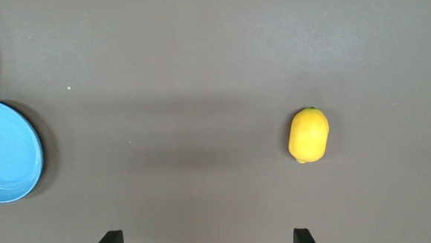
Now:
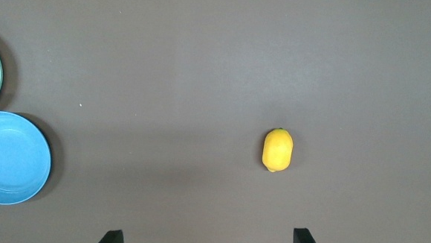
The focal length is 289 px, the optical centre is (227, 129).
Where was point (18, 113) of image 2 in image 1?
[0, 101]
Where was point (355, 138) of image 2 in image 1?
[414, 117]
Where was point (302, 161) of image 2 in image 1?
[341, 148]
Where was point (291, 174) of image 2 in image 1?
[327, 165]
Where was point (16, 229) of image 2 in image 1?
[18, 227]
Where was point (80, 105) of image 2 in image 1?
[69, 88]
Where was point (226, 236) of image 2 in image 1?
[247, 238]
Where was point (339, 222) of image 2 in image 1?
[390, 223]
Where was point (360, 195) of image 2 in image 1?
[419, 190]
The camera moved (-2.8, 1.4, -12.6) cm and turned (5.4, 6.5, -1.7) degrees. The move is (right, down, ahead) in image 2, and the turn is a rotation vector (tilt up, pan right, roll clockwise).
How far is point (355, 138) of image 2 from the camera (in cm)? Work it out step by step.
In image 1: (414, 117)
Lens distortion: small
With the camera's turn undone = (414, 117) rotated by (-5.4, -6.5, 1.7) degrees = (371, 149)
Parallax in x = 371 - 355 = 16 px
Pixels from centre = 371 - 227 = 144 px
Depth = (focal length * move right - pixels from centre * move ahead) / parallax = (289 * (-2.8) - 144 * (-12.6)) / 16 = (-809.2 - (-1814.4)) / 16 = 1005.2 / 16 = 62.8 cm
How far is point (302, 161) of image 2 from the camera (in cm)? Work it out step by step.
In image 1: (341, 148)
Lens distortion: small
With the camera's turn undone = (341, 148) rotated by (-5.4, -6.5, 1.7) degrees = (305, 177)
Parallax in y = 177 - 161 = 16 px
Pixels from centre = 177 - 129 = 48 px
Depth = (focal length * move down - pixels from centre * move ahead) / parallax = (289 * 1.4 - 48 * (-12.6)) / 16 = (404.6 - (-604.8)) / 16 = 1009.4 / 16 = 63.1 cm
